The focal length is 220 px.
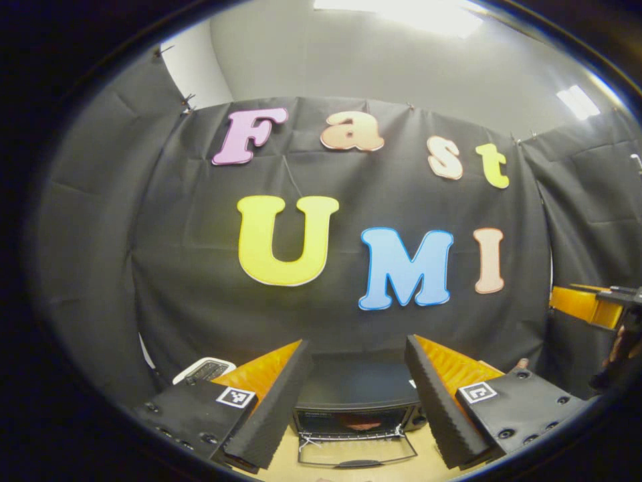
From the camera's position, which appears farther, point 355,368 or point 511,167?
point 511,167

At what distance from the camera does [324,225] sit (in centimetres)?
70.5

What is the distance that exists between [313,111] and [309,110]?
0.052 feet

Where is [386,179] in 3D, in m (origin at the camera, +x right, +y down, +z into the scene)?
(0.232, -0.259, 0.725)

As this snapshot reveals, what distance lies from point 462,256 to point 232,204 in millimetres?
882

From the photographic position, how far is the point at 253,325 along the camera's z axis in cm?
65.5

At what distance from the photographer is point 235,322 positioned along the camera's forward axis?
65.5 centimetres

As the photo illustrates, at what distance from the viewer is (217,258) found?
2.248ft

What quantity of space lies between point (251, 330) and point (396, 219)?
67.3 centimetres

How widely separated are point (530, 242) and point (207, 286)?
1.381 meters

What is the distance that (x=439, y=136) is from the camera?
29.44 inches

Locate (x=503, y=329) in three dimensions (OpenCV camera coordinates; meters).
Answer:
(0.796, 0.454, 0.612)

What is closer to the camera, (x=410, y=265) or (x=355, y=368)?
(x=355, y=368)

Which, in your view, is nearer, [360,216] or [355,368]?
[355,368]

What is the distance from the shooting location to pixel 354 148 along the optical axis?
0.746 meters

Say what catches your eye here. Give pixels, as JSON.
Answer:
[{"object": "wooden table", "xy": [358, 475]}]

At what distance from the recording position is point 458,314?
25.34 inches

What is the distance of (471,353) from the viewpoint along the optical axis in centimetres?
61.1
